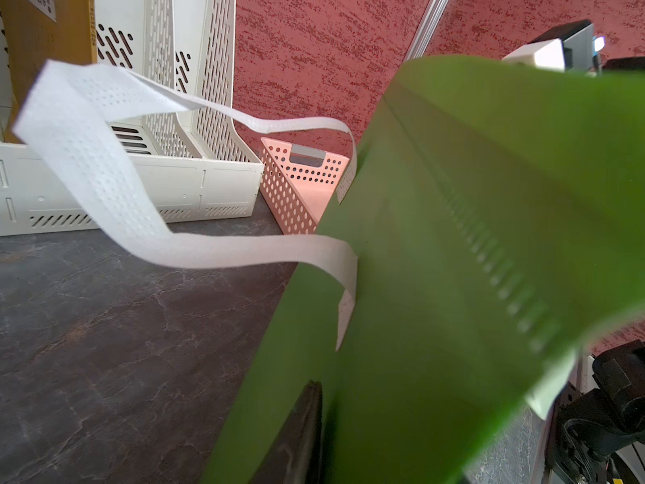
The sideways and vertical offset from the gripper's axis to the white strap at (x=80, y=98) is 9 cm to the left and 9 cm up.
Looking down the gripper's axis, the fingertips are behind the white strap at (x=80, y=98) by 4 cm.
